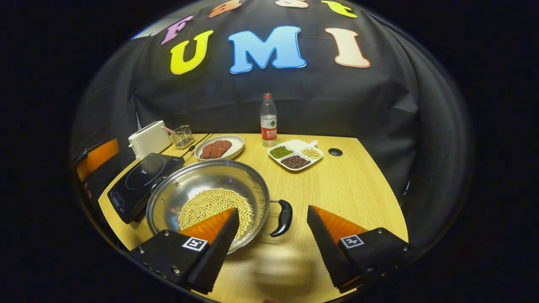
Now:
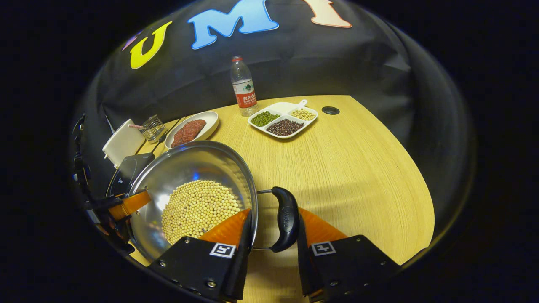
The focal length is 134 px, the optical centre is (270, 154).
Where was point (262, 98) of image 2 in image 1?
[282, 133]
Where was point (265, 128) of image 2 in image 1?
[280, 161]
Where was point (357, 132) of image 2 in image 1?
[352, 172]
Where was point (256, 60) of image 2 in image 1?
[282, 97]
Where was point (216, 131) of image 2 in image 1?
[240, 154]
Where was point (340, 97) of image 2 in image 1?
[347, 140]
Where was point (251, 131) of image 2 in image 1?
[269, 160]
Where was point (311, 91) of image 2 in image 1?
[324, 131]
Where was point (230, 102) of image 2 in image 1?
[255, 131]
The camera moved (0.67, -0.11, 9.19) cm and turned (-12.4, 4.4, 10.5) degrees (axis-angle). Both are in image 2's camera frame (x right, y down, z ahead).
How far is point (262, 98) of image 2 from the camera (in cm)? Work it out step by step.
In image 1: (282, 133)
Lens distortion: too large to triangulate
Depth ≈ 47.8 cm
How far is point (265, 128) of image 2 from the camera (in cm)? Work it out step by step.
In image 1: (280, 161)
Lens distortion: small
Without the rotation = (280, 161) rotated by (12.4, -4.4, -10.5) degrees = (268, 131)
Parallax in x = 268 − 265 = 3 px, too small to triangulate
Depth ≈ 31.0 cm
